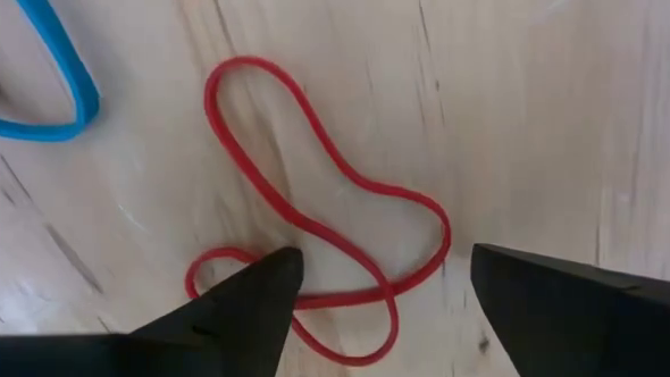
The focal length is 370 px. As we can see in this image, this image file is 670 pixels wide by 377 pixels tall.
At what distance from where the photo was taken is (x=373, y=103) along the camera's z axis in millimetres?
90

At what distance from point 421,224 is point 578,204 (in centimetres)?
4.7

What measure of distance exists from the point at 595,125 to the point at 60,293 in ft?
0.51

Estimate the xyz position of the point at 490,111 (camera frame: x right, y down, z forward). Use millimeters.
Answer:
(40, -20, 93)

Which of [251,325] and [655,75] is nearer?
[251,325]

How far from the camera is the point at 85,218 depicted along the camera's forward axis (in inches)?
3.80

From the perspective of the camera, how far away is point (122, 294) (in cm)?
10.5

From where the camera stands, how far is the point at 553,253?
110mm

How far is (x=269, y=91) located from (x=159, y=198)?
4.0cm

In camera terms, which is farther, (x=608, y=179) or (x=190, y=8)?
(x=608, y=179)

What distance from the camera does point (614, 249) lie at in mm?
111

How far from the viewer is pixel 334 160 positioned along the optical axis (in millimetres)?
94

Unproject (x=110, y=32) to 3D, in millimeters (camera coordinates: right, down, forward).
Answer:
(-49, -34, 81)

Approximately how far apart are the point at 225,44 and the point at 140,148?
33mm

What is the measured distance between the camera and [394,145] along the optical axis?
9.4 centimetres

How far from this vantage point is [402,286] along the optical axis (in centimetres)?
10.9

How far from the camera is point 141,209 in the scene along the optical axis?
96mm

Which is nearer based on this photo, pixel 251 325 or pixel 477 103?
pixel 251 325

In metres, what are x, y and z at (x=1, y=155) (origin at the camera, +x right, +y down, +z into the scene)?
(-0.079, -0.008, 0.089)

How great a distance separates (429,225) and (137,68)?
8.3 centimetres

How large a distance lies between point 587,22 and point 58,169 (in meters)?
0.13
